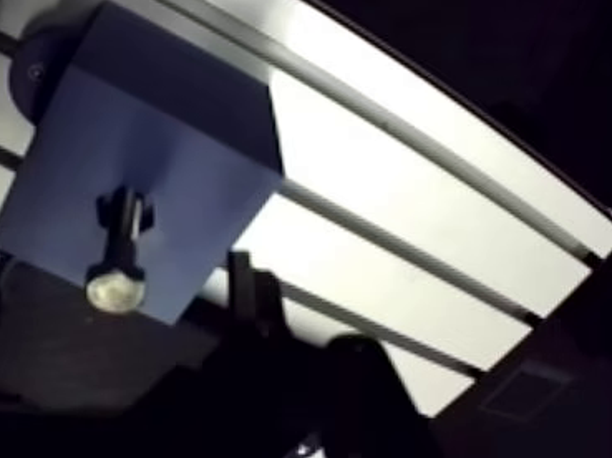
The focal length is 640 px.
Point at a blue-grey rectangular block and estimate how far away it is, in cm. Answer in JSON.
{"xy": [156, 121], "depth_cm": 18.6}
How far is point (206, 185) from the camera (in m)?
0.20
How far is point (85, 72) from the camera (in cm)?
17.8
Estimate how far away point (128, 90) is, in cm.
18.3
